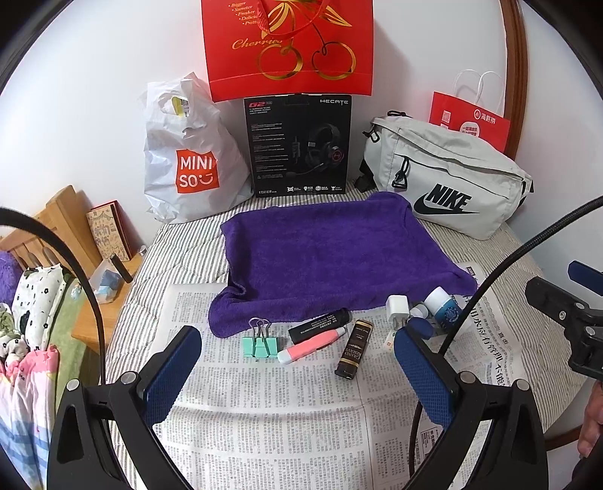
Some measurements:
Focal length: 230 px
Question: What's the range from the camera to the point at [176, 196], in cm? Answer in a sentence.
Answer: The distance from the camera to the point at [176, 196] is 40.6 cm.

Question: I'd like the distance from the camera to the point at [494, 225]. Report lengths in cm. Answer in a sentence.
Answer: The camera sees the point at [494, 225] at a depth of 36.1 cm.

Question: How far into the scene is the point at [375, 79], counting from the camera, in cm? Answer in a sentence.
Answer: From the lens, the point at [375, 79] is about 39.7 cm away.

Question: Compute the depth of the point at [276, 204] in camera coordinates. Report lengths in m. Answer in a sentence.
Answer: The point at [276, 204] sits 0.500 m from the camera.

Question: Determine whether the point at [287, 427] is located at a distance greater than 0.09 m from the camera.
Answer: yep

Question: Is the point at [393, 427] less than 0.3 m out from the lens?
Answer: yep

